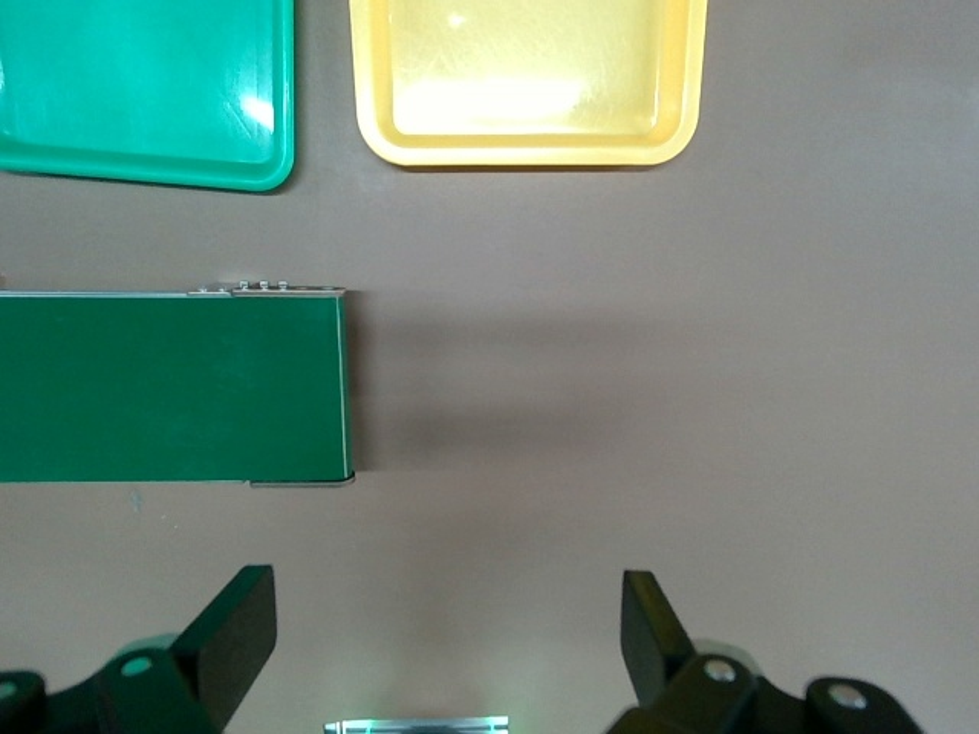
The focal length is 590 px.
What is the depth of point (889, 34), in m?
0.472
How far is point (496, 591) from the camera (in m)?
0.592
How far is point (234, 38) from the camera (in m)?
0.454
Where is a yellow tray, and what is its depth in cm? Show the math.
Position in the image: (467, 83)
Endpoints: (355, 83), (699, 83)
Size in the image = 699 - 355 = 344 px
Actual size ~ 26.5 cm
Depth = focal length * actual size / size in the image = 590 * 26.5 / 344 = 45.5 cm
